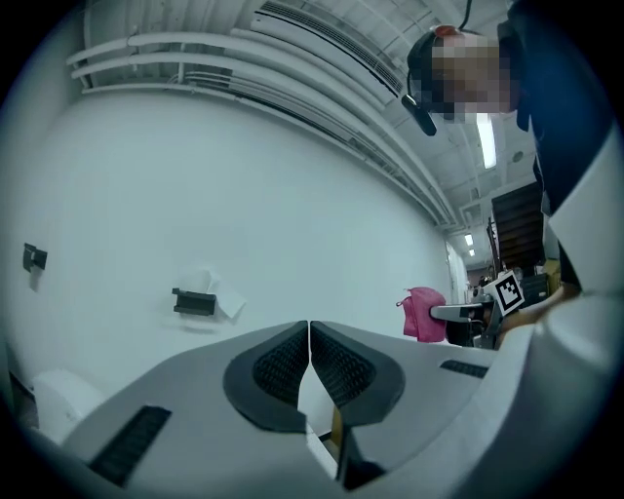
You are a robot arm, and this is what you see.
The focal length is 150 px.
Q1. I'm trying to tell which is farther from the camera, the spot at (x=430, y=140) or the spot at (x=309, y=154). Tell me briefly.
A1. The spot at (x=430, y=140) is the farther one.

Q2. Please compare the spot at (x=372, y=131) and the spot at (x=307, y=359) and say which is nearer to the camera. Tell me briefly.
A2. The spot at (x=307, y=359) is closer to the camera.

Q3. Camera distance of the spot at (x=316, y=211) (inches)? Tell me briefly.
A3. About 37.5 in from the camera.

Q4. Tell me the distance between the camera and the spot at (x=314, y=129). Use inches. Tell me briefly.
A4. Approximately 41.1 in.

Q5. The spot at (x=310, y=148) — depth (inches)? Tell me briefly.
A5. About 42.8 in from the camera.

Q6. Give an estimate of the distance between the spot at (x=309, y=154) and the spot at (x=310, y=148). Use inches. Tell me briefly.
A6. roughly 3.2 in

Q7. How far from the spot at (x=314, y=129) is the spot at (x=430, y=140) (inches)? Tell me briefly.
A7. Looks like 58.7 in.

